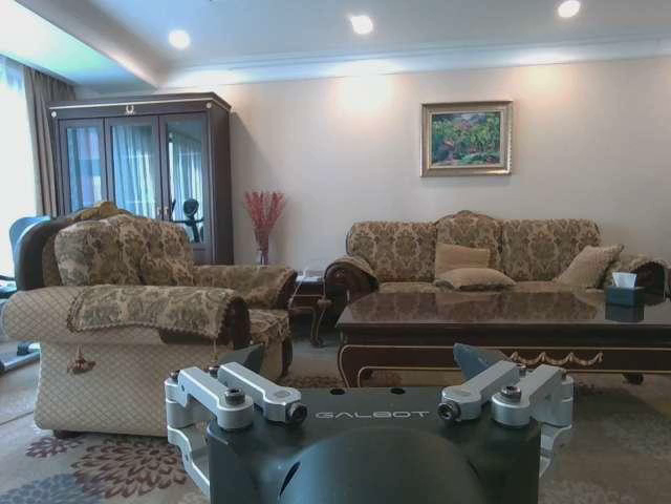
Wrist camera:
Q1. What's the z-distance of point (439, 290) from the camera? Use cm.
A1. 304.3 centimetres

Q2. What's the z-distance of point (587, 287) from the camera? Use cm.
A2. 296.1 centimetres

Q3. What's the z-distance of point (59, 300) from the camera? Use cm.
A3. 161.4 centimetres

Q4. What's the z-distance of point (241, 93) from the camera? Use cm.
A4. 396.1 centimetres

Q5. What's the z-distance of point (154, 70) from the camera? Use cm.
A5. 395.2 centimetres

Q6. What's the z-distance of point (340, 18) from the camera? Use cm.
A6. 324.2 centimetres

